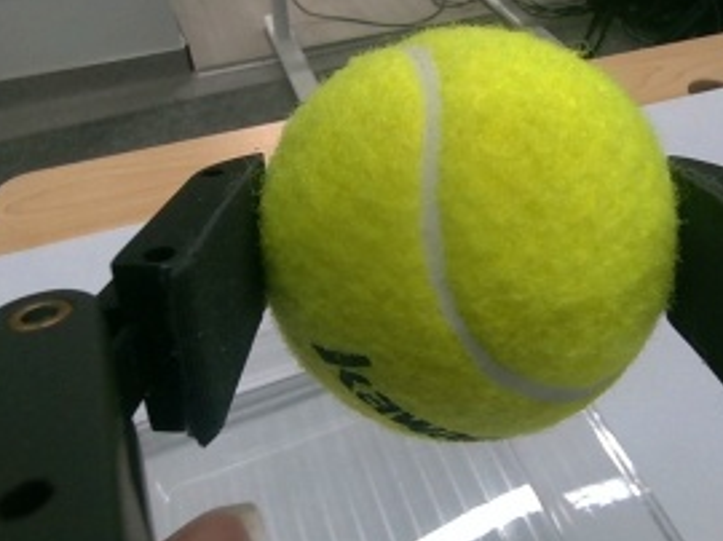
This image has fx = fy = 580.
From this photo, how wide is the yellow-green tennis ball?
~0.068 meters
